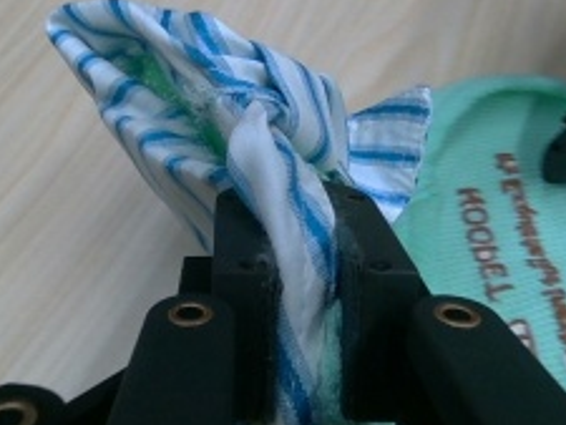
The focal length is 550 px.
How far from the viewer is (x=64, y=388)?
18.9 centimetres

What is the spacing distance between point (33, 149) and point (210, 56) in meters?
0.17

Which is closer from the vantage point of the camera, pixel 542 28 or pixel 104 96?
pixel 104 96

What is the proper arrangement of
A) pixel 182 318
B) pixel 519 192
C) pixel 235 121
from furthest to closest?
pixel 519 192 → pixel 235 121 → pixel 182 318

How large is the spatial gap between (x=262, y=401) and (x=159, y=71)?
70 millimetres

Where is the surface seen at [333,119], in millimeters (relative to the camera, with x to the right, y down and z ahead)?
(10, -20, 116)

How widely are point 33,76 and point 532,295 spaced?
0.771ft

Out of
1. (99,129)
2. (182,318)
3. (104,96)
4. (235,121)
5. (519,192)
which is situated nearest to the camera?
(182,318)

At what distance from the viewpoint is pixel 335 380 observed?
0.09 m

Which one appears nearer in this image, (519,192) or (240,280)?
(240,280)

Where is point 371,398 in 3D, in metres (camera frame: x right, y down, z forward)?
(0.012, 0.027, 0.080)

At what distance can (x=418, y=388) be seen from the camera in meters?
0.07

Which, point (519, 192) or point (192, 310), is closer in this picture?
point (192, 310)

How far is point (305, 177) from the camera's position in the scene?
0.309ft

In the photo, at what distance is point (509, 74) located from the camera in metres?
0.24

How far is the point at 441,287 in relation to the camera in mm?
201

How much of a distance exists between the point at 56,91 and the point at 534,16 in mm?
226

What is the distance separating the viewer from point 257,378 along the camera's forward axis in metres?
0.08

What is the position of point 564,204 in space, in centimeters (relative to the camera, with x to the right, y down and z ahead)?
(10.6, -0.3, 21.5)

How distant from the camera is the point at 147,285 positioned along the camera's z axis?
8.06 inches

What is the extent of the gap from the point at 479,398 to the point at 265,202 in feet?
0.14

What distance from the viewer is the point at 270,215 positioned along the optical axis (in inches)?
3.42

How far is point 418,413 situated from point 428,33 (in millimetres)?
220
